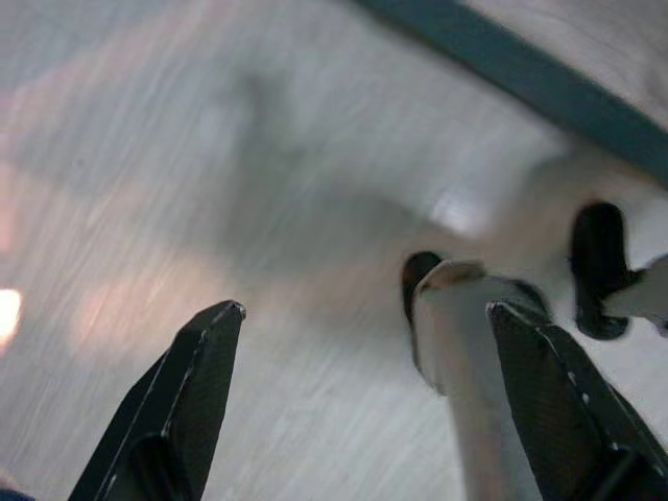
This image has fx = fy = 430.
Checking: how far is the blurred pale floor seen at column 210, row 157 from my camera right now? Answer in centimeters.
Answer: 64.6 cm
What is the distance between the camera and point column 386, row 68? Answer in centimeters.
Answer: 59.9 cm
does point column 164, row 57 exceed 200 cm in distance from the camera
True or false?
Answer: false
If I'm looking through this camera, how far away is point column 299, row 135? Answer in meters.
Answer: 0.627 m
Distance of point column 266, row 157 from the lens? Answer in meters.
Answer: 0.637 m
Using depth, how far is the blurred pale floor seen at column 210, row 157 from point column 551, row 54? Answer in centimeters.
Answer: 51.3 cm
